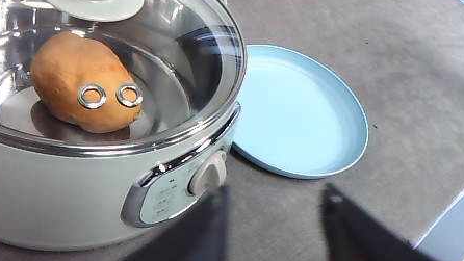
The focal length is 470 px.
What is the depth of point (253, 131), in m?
0.512
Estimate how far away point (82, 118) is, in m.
0.368
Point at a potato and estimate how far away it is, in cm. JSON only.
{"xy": [82, 82], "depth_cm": 35.8}
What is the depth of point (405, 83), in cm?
69.5
